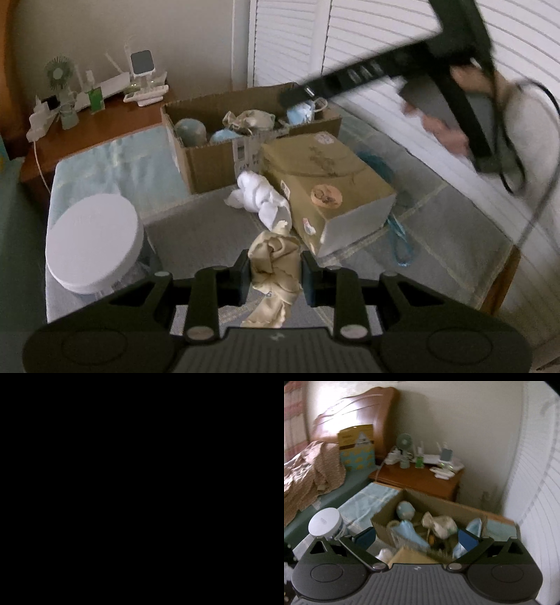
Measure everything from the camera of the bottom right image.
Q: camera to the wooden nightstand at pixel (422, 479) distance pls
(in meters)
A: around 0.66 meters
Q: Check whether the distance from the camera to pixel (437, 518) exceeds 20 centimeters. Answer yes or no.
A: yes
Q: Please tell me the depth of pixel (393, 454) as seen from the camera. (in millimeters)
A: around 803 millimeters
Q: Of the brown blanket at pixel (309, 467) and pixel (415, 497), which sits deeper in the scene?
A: the brown blanket at pixel (309, 467)
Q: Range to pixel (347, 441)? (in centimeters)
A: around 67 centimeters
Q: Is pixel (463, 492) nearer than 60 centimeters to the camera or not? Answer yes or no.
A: no
